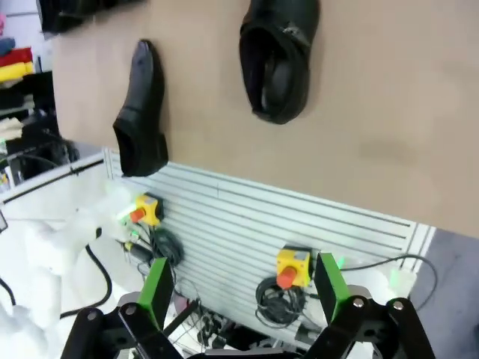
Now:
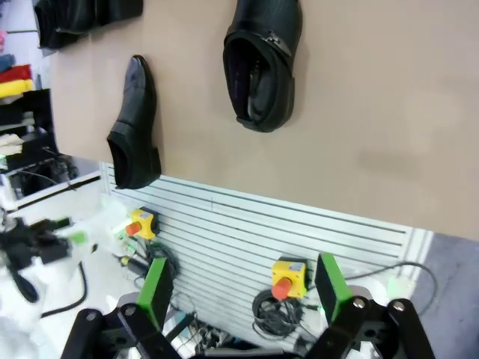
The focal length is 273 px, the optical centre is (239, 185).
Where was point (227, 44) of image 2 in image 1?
[244, 33]
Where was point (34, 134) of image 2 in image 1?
[34, 117]
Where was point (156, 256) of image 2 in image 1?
[160, 242]
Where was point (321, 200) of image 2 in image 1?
[332, 193]
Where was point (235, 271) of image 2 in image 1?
[239, 258]
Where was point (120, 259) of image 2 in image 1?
[123, 244]
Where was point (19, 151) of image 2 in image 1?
[20, 135]
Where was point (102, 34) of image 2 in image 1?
[107, 16]
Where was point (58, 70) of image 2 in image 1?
[60, 53]
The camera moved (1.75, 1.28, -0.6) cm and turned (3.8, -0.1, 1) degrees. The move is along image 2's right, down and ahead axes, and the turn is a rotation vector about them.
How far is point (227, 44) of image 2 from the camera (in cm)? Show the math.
In image 1: (244, 33)
Lens distortion: too large to triangulate
Estimated depth ~ 31.1 cm
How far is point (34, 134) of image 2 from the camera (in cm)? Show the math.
In image 1: (34, 117)
Lens distortion: too large to triangulate
Estimated depth ~ 245.9 cm
